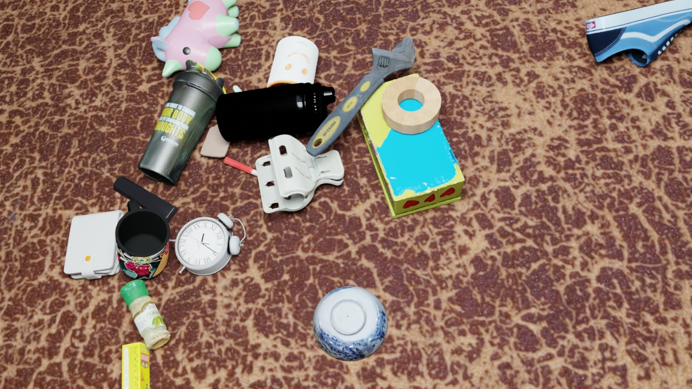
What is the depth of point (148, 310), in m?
0.86
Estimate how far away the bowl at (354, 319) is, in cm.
82.6
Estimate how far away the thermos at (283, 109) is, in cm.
95.9
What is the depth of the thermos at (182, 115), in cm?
100.8
